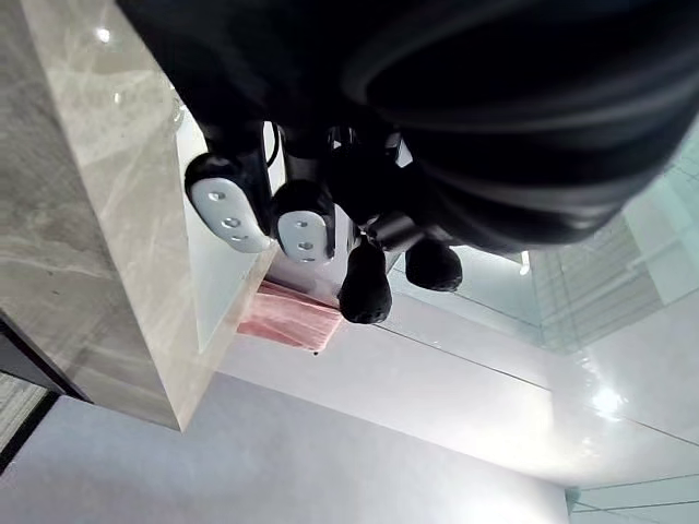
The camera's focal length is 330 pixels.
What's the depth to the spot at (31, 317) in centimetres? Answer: 29.2
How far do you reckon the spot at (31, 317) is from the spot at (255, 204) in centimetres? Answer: 32.5
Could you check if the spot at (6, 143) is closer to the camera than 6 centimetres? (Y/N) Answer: N
